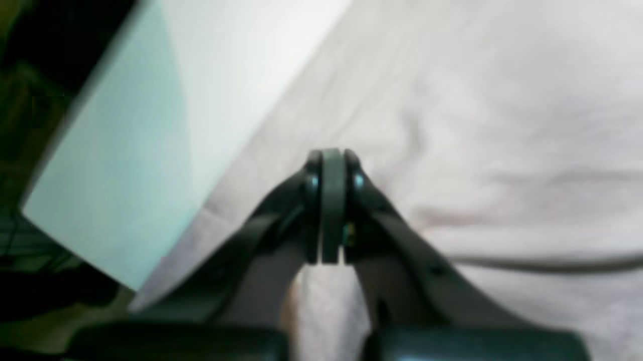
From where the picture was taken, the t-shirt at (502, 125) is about 20.1 cm away.
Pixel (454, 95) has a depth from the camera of 20.5 cm.
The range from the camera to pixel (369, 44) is 21.4 cm.
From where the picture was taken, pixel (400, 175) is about 20.1 cm away.
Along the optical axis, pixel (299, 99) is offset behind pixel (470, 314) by 16.0 cm.
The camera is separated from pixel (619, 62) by 20.4 cm.
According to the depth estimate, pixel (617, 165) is 19.4 cm from the camera.
